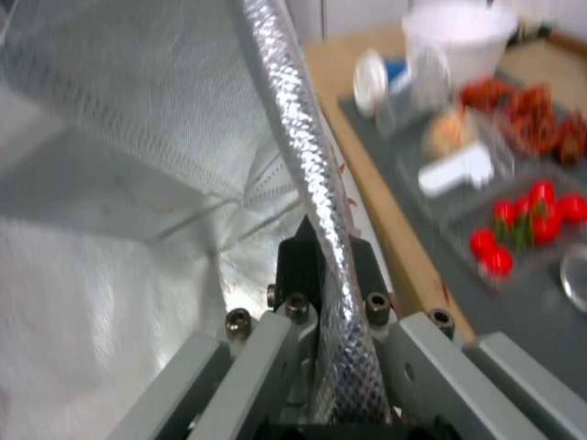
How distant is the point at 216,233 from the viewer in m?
0.287

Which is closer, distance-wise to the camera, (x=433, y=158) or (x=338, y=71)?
(x=433, y=158)

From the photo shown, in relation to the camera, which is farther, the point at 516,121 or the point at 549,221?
the point at 516,121

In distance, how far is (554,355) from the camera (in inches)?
11.68

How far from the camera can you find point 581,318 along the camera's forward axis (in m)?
0.315

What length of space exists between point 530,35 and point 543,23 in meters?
0.037

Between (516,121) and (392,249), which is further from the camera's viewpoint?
(516,121)

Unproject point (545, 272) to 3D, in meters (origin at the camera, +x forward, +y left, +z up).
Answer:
(0.352, -0.306, -0.045)

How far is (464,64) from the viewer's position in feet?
1.829

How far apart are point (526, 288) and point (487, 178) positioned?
0.147 meters

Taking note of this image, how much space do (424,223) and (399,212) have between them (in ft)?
0.123

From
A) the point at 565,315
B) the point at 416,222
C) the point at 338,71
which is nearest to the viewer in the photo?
the point at 565,315

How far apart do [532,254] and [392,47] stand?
64.2 centimetres

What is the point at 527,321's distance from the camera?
0.321 meters

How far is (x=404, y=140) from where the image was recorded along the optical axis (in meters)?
0.566

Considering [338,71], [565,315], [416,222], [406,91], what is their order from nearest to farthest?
[565,315], [416,222], [406,91], [338,71]

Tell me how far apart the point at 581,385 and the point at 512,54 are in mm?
689

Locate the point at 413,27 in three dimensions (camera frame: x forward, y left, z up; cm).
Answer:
(70.5, -29.1, 35.2)

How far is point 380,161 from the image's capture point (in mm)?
544

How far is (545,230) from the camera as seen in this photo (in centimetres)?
37.0

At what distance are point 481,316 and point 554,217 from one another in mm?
159

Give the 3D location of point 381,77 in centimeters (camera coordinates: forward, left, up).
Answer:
(57.3, -17.4, 21.1)

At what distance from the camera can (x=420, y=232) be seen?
42.5cm
